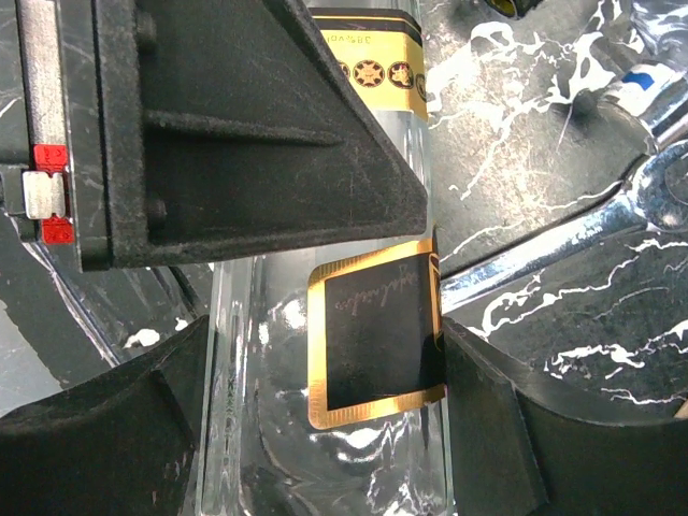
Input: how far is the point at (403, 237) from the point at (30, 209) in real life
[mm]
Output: Best guess: 86 mm.
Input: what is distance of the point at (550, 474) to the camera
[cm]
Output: About 6.4 cm.
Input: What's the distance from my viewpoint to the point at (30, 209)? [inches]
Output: Looks like 3.4 in.
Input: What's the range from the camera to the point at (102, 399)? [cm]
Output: 7.7 cm from the camera.
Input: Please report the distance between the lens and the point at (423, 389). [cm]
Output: Estimated at 12.1 cm.
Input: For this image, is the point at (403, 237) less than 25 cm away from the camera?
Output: yes
